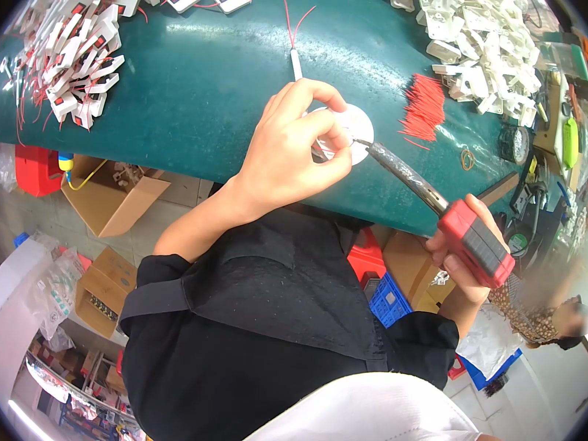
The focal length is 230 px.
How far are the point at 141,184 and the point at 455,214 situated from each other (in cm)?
77.3

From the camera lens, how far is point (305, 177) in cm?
18.3

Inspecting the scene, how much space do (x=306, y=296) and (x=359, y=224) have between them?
327mm

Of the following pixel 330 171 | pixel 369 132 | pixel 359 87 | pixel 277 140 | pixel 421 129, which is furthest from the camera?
pixel 421 129

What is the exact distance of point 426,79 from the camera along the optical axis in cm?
23.7

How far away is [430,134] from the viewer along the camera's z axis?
279 mm

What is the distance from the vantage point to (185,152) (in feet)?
0.848

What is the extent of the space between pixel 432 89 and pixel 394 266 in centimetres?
99.1

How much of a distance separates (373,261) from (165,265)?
754mm

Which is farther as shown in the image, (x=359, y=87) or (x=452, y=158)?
(x=452, y=158)

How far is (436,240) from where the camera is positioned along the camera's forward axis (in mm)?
184

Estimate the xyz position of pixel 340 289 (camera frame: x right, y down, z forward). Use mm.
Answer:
(59, 88, 273)

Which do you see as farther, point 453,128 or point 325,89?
point 453,128

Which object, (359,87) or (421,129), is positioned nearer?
(359,87)

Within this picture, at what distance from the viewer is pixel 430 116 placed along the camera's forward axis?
0.261 meters

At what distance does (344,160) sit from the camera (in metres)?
0.191

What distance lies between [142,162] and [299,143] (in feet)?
0.779

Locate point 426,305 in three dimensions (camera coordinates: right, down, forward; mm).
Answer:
(540, 346, 760)

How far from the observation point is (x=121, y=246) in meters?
1.026

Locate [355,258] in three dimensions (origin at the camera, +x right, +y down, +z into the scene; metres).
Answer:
(0.236, 0.147, 0.842)

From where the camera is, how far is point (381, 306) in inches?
41.64

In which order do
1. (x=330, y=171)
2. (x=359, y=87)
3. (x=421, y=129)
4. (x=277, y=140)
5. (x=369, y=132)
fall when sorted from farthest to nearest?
(x=421, y=129), (x=359, y=87), (x=369, y=132), (x=330, y=171), (x=277, y=140)

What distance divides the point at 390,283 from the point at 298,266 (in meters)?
0.946
